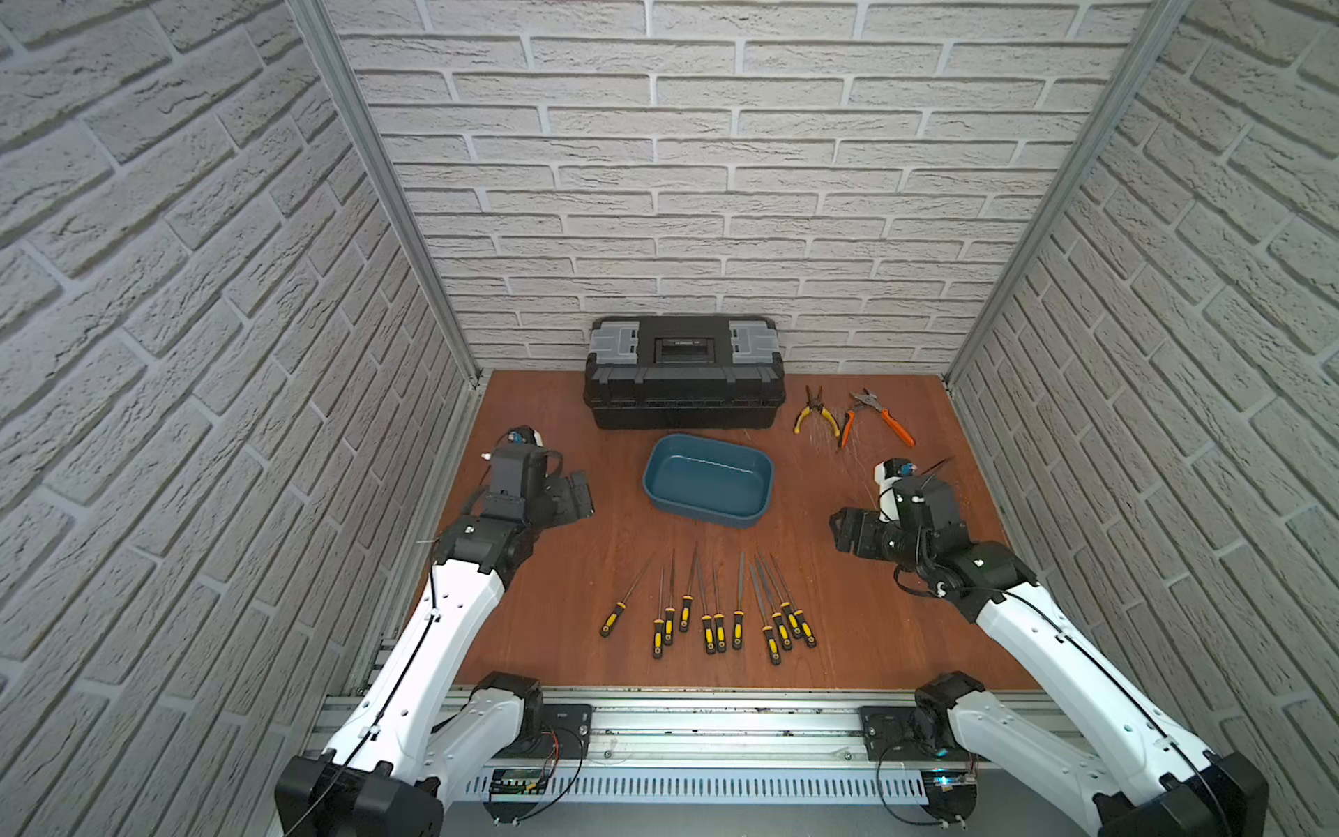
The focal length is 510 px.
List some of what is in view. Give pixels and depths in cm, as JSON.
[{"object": "file tool six", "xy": [719, 645], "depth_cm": 82.3}, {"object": "file tool five", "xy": [709, 630], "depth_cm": 84.2}, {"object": "file tool one", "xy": [607, 628], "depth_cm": 84.5}, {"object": "file tool three", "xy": [669, 612], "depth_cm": 86.9}, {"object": "black plastic toolbox", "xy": [643, 372], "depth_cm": 99.5}, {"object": "file tool four", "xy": [688, 598], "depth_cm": 88.1}]
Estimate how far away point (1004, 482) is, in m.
1.085
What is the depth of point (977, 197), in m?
0.929
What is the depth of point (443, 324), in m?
1.114
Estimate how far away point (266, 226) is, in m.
0.648
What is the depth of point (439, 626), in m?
0.460
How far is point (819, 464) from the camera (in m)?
1.071
